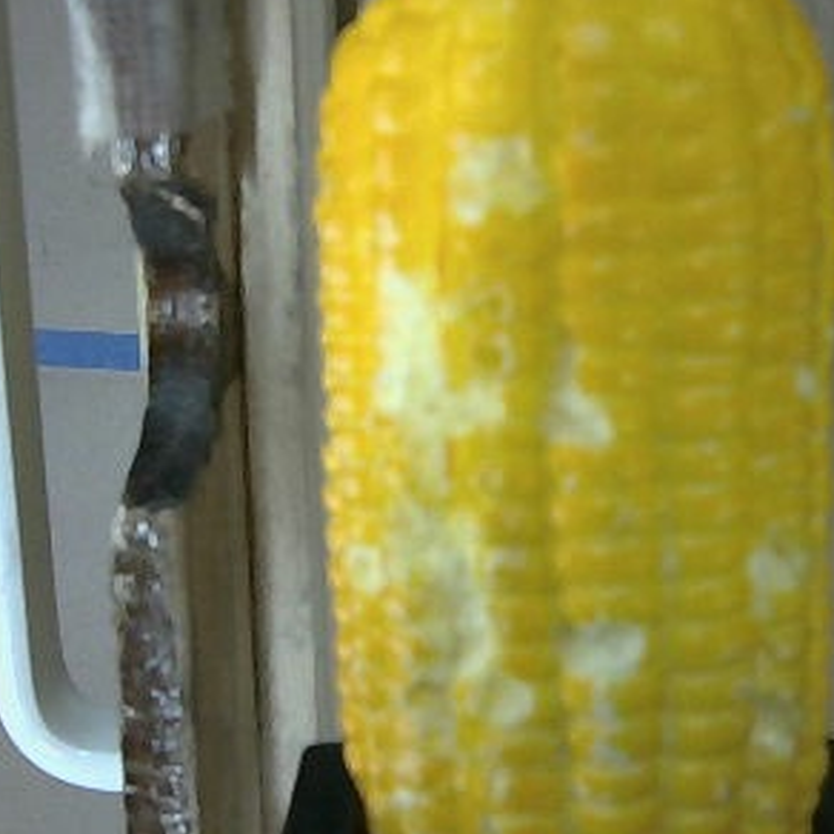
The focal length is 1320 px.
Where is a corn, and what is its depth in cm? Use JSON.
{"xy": [581, 227], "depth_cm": 11.8}
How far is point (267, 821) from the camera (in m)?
0.195
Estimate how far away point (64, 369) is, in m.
0.350
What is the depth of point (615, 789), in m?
0.127
